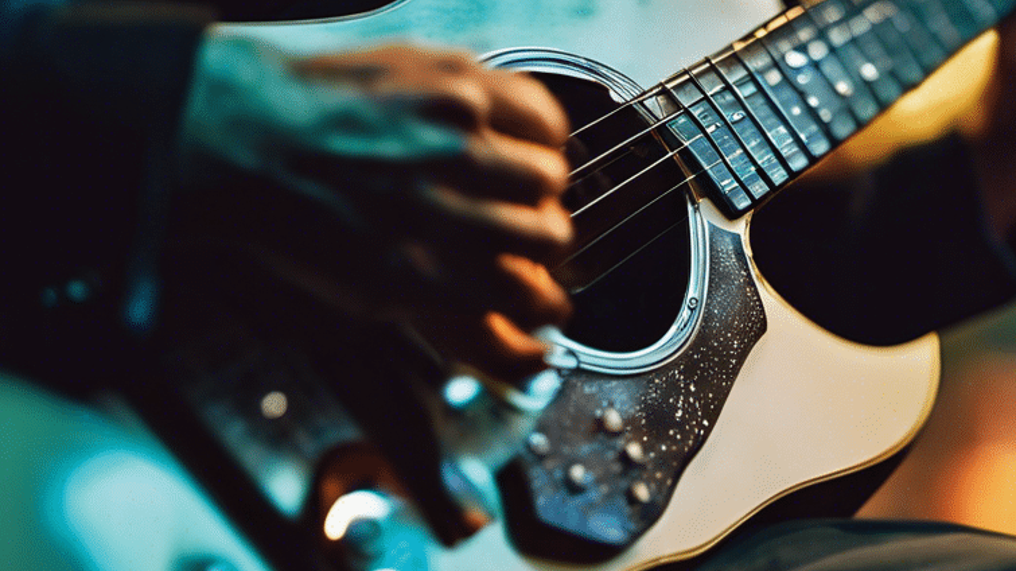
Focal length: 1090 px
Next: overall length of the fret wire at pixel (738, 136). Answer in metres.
That's around 0.056 m.

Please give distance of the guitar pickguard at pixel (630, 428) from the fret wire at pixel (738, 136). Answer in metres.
Around 0.127 m.

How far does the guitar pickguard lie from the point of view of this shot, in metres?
0.363 m.

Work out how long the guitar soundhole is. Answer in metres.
0.094 m, roughly.

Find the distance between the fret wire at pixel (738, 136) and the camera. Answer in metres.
Around 0.418 m.

